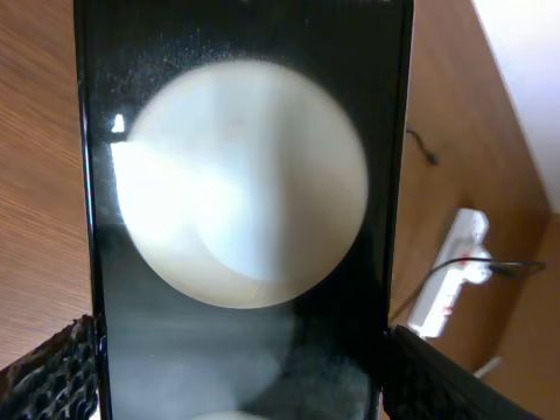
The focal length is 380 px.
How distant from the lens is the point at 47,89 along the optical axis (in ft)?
0.751

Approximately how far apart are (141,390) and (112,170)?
0.057 meters

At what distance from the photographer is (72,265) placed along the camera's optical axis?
0.259 metres

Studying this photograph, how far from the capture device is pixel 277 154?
0.279 ft

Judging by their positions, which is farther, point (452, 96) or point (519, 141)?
point (519, 141)

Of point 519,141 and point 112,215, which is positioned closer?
point 112,215

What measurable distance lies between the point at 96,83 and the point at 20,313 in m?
0.238

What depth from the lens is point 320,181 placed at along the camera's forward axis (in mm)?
88

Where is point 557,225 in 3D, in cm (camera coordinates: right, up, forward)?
(63.8, -3.7, 92.5)

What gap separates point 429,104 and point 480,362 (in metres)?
0.600

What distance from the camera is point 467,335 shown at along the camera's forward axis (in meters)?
0.751

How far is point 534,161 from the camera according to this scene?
31.19 inches

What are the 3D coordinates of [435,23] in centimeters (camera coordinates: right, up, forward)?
(19.2, 23.1, 48.5)

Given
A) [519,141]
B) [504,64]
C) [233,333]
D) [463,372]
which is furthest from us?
[519,141]

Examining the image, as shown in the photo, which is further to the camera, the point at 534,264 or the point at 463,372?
the point at 534,264

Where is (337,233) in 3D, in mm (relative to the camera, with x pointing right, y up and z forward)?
(13, -6, 92)

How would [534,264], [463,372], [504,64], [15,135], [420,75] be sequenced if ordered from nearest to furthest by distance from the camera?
[463,372] → [15,135] → [420,75] → [504,64] → [534,264]

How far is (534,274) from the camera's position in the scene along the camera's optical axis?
35.49 inches

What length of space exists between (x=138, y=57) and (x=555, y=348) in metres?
0.992

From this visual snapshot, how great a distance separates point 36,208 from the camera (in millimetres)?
237

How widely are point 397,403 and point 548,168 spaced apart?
87.9cm

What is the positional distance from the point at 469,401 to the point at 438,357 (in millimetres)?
14

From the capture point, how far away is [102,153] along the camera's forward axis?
0.257 ft
